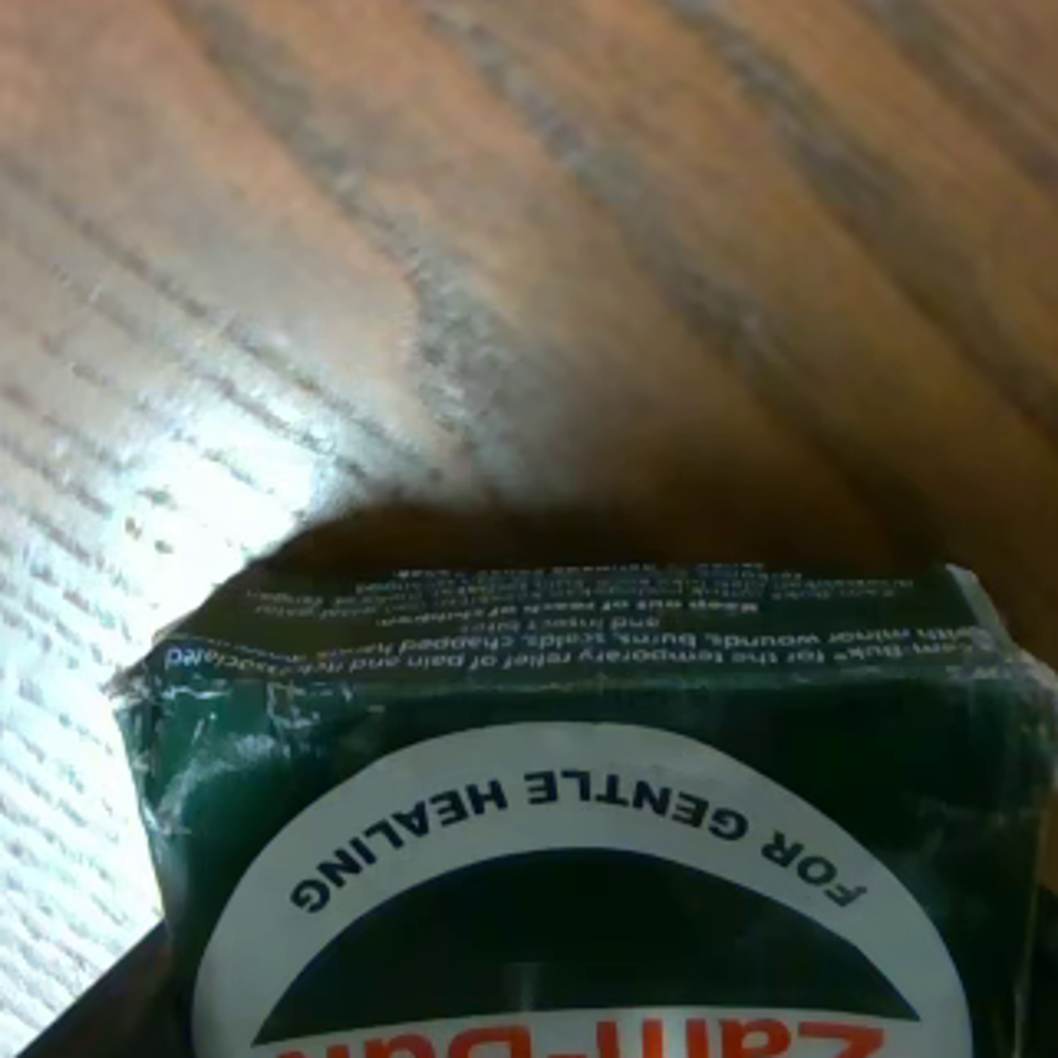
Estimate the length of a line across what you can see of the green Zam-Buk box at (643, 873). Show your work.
Real size ≈ 5.4 cm
Edges: (159, 873), (1033, 873)
Size in the image = 1033 - 159 = 874 px
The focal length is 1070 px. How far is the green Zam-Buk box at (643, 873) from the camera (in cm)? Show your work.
Depth = focal length · real size / size in the image = 1070 · 5.4 / 874 = 6.6 cm
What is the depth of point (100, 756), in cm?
10.2
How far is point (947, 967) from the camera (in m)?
0.065
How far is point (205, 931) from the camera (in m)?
0.066
